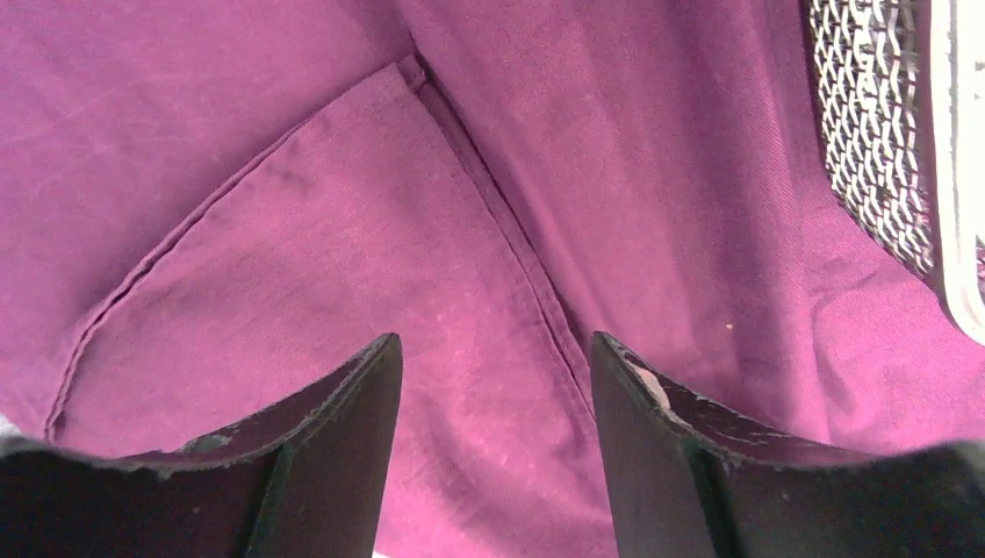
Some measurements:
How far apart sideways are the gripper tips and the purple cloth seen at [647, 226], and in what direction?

From here, 56 millimetres to the right.

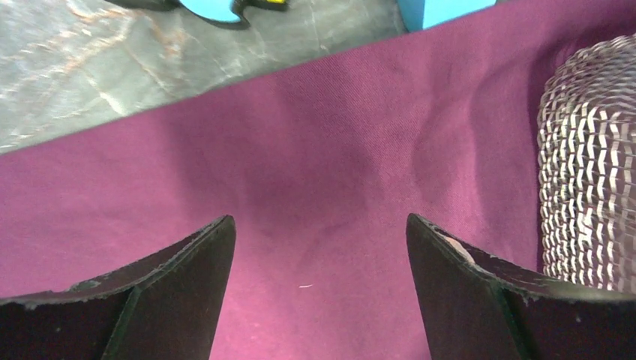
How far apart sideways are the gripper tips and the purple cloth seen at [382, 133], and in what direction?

From here, 31 millimetres to the right.

